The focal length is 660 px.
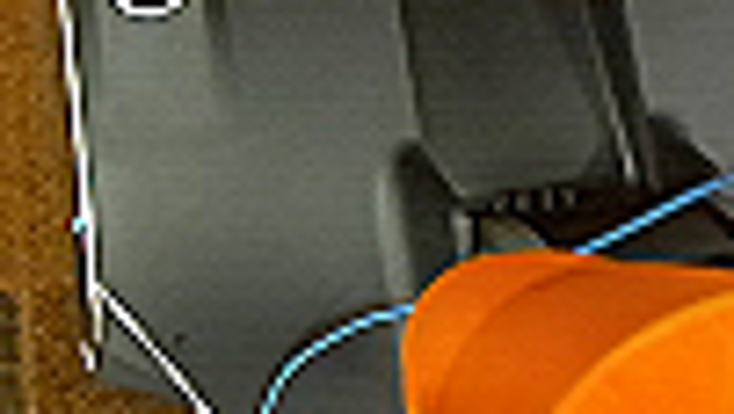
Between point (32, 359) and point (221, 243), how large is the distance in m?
0.369

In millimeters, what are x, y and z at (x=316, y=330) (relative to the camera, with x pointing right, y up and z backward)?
(-34, -80, -436)

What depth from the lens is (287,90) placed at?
429 mm

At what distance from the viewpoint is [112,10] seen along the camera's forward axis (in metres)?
0.391

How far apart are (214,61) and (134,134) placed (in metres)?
0.069

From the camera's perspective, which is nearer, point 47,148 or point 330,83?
point 330,83

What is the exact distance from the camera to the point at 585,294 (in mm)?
141

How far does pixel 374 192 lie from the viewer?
449mm

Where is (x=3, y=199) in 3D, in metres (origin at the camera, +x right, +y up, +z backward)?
(-0.365, 0.007, -0.634)

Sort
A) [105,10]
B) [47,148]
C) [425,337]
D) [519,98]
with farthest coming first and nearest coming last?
[47,148]
[519,98]
[105,10]
[425,337]

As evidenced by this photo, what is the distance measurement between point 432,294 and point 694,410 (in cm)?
6.8

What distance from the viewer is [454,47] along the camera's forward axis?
0.491 meters

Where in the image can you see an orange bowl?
(650, 359)

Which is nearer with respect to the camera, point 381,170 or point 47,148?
point 381,170

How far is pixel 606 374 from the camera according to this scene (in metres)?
0.117

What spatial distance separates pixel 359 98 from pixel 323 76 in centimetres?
2.9

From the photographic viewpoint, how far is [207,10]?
0.410 metres

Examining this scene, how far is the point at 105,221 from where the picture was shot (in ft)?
1.297
